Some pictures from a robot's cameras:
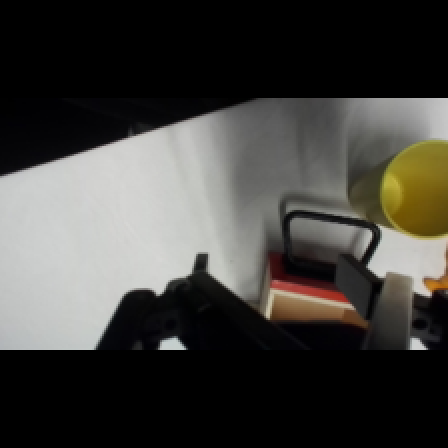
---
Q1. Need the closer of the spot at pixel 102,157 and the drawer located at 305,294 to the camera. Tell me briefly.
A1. the drawer located at 305,294

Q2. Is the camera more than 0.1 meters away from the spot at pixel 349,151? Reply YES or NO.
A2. YES

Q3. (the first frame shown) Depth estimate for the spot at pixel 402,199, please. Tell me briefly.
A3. 0.267 meters, roughly.

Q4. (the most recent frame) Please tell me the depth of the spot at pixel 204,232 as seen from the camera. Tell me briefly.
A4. I'd say 0.319 meters.

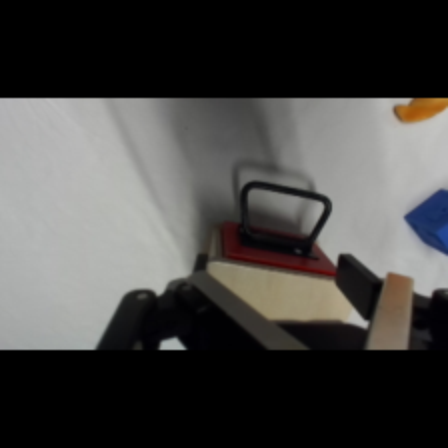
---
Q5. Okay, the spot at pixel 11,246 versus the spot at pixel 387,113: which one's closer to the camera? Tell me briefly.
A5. The spot at pixel 387,113.

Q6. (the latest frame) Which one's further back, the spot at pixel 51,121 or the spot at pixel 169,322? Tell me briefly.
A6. Probably the spot at pixel 51,121.

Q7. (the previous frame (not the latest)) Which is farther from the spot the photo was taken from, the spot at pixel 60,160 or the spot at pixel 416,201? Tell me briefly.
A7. The more distant is the spot at pixel 60,160.

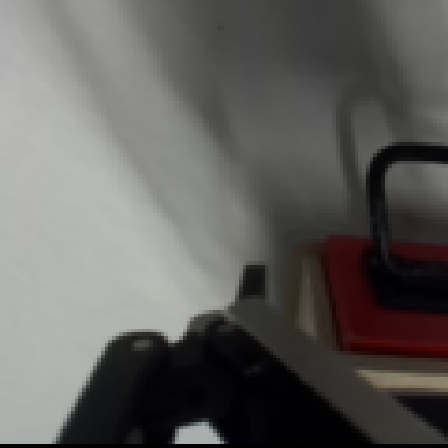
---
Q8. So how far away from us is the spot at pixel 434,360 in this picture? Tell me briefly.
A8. Roughly 0.163 meters from the viewpoint.

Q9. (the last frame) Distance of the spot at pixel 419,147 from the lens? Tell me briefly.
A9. It's 0.182 meters away.

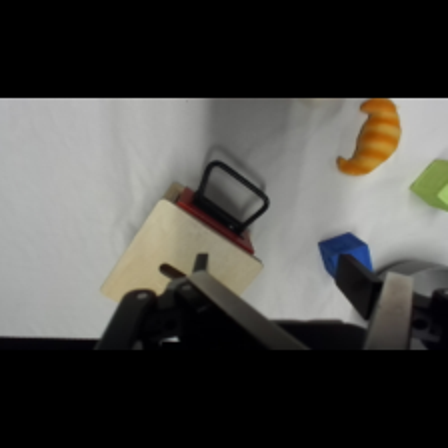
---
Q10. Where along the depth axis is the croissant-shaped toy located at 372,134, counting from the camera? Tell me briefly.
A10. That's 0.344 meters.

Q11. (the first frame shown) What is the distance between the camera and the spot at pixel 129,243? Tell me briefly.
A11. The depth is 0.340 meters.

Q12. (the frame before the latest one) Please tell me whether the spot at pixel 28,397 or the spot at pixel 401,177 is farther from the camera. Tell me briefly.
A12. The spot at pixel 28,397 sits farther back.

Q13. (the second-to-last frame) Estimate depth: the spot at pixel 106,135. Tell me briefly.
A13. It's 0.246 meters away.

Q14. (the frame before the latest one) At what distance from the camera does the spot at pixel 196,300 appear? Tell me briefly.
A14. About 0.282 meters from the camera.

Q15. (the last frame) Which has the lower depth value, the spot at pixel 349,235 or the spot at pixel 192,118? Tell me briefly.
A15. The spot at pixel 192,118 is the nearer one.

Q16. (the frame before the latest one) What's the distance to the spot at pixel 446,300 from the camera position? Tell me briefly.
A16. It's about 0.188 meters away.

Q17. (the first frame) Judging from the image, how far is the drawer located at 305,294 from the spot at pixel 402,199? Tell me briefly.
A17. They're about 0.153 meters apart.

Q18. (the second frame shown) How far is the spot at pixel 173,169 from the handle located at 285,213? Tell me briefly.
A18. ~0.154 meters

